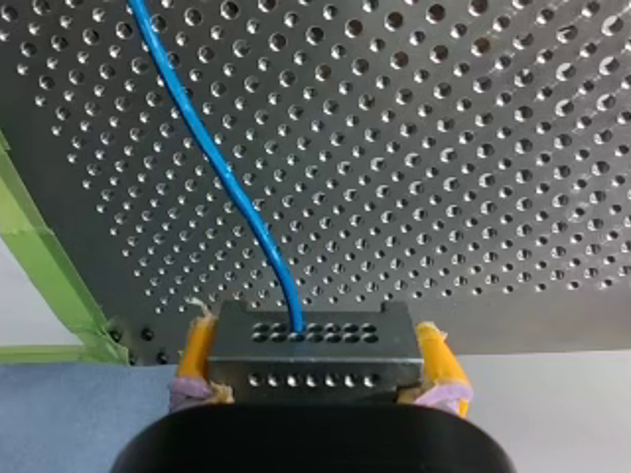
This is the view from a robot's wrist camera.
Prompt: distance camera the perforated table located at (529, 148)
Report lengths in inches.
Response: 13.1

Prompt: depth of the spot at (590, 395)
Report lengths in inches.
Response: 18.5

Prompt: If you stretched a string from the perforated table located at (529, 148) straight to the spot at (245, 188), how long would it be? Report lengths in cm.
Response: 16.8

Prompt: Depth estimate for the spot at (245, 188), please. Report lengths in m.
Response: 0.374

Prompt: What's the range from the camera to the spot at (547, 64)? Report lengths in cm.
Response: 30.0

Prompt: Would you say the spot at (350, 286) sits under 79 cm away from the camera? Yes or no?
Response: Yes.

